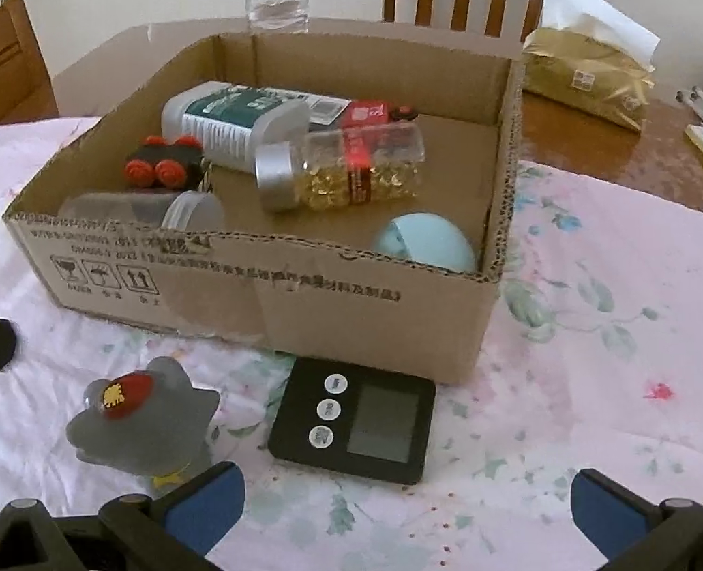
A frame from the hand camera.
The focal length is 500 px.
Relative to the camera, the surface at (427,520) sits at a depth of 0.194 meters.
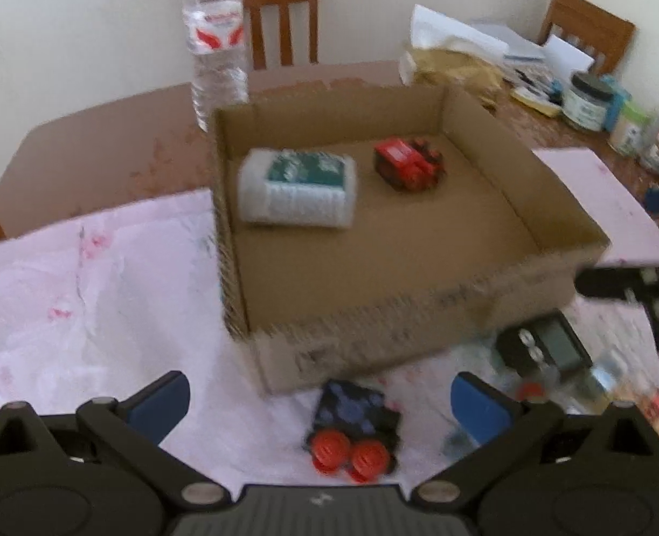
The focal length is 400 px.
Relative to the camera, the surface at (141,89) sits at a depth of 1.077 meters.
